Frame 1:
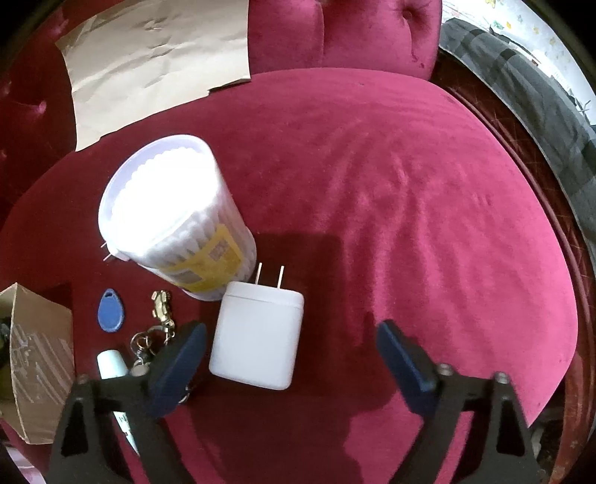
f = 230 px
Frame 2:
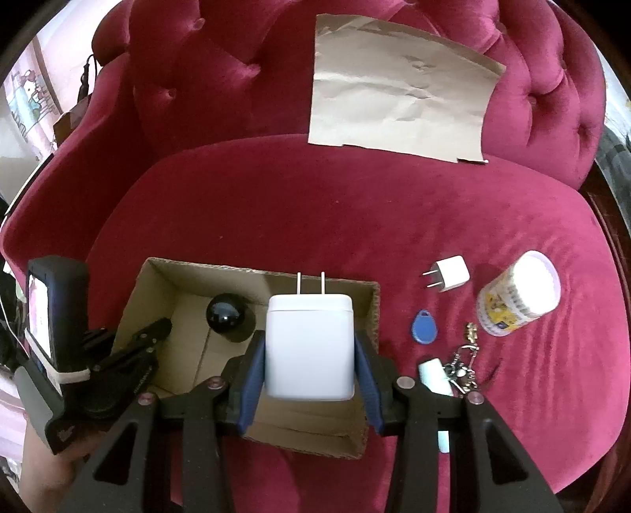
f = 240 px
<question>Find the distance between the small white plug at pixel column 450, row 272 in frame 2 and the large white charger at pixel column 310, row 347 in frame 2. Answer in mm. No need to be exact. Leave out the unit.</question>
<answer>172</answer>
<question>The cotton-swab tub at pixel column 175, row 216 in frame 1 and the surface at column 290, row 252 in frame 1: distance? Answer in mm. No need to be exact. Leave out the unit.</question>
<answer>87</answer>
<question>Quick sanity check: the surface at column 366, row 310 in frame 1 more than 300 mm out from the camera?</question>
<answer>No.</answer>
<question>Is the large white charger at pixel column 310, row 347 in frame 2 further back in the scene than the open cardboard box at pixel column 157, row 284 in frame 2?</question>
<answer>No.</answer>
